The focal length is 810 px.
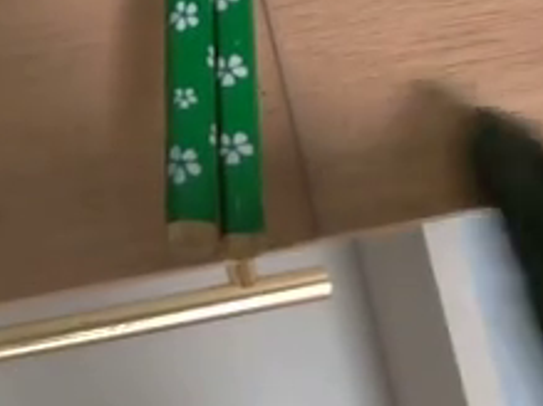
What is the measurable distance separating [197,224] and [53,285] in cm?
4.5

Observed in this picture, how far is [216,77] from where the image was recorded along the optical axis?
0.138 meters

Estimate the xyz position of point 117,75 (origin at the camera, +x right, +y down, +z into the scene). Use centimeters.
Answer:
(-3.2, -2.7, 16.7)

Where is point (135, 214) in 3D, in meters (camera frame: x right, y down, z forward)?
(-0.028, 0.002, 0.163)

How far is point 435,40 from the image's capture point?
0.179 metres

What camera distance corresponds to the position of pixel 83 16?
0.168 metres

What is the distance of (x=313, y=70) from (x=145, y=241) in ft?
0.167

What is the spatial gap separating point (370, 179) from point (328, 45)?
30mm

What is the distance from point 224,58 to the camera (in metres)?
0.138

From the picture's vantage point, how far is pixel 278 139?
169 mm

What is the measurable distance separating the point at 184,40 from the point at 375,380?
47.1cm

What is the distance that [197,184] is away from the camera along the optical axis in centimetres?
13.1

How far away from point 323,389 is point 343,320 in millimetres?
49

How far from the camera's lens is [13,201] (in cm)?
16.0

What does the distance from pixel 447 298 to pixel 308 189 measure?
311 mm

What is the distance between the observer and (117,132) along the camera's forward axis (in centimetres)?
16.5

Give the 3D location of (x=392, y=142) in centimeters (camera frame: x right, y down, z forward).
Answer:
(2.4, -1.3, 17.3)

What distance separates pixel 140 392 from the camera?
549mm
